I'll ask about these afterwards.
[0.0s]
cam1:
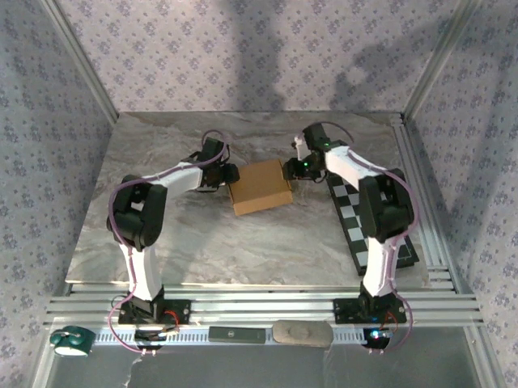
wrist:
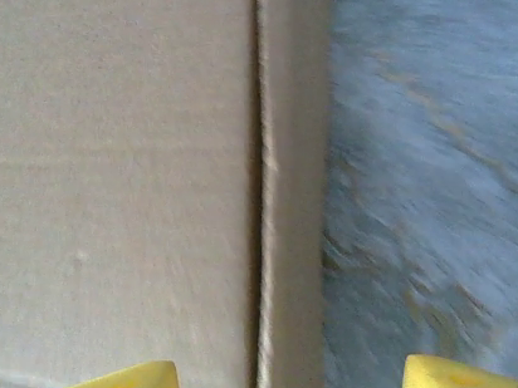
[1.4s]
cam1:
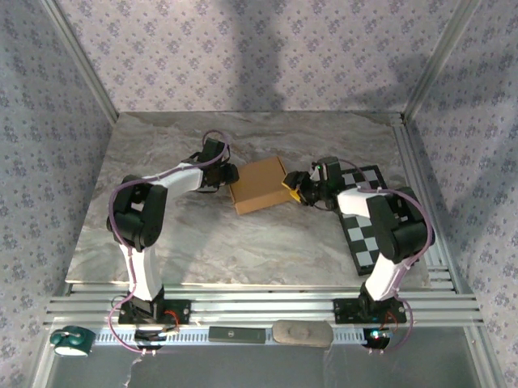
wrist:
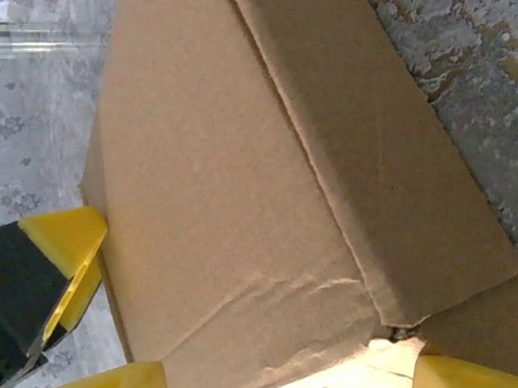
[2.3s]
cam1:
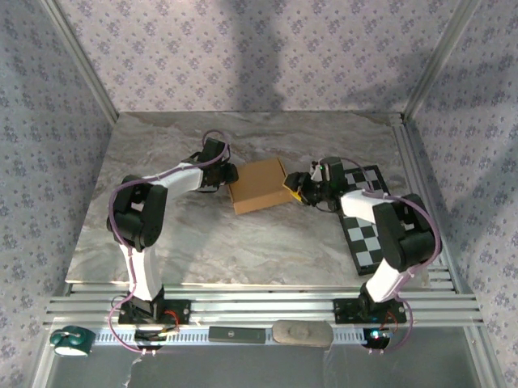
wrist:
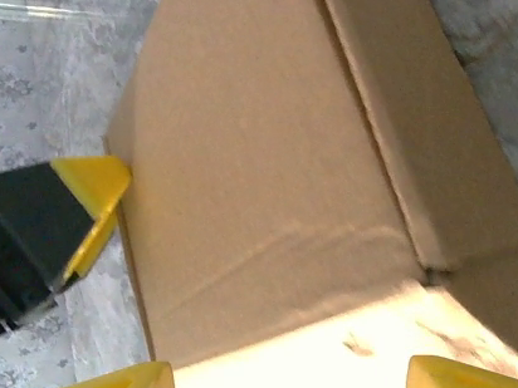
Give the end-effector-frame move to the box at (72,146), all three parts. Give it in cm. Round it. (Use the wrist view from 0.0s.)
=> 5 to the left, 3 up and 5 forward
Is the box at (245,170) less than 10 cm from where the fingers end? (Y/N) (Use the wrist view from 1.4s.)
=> Y
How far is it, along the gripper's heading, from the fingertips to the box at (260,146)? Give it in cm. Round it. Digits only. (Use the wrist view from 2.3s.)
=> 7
